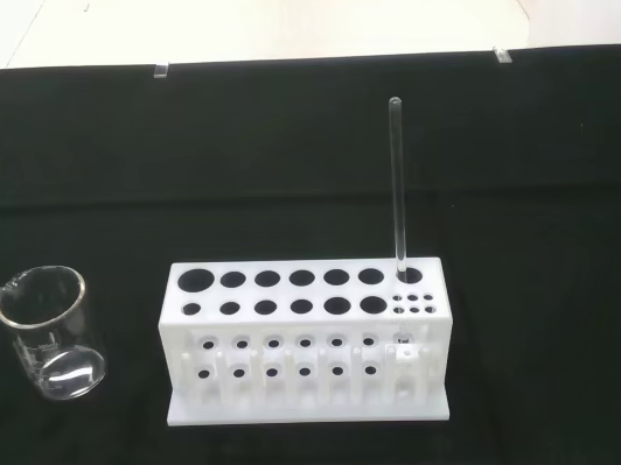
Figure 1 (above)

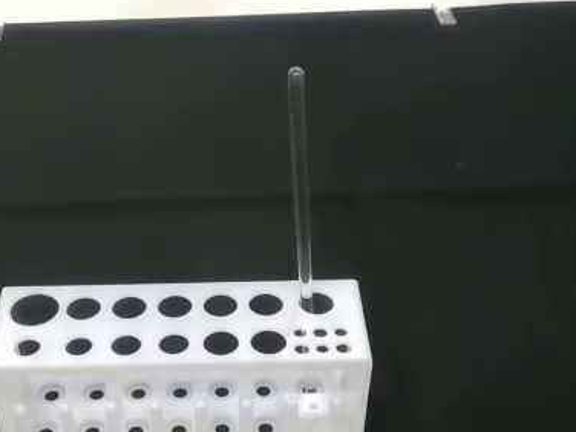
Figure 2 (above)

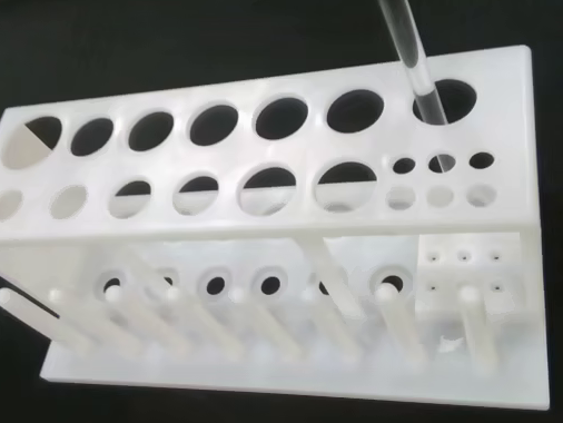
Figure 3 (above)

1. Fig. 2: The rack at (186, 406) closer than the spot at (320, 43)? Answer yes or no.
Yes.
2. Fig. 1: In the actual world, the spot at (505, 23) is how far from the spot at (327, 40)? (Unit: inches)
Roughly 26.7 inches.
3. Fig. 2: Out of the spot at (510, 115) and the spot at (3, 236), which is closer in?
The spot at (3, 236).
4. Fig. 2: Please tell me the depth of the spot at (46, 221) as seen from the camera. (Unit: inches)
Roughly 30.6 inches.
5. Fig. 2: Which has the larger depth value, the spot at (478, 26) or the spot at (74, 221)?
The spot at (478, 26).
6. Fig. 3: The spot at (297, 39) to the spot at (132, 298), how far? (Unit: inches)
Roughly 8.0 inches.
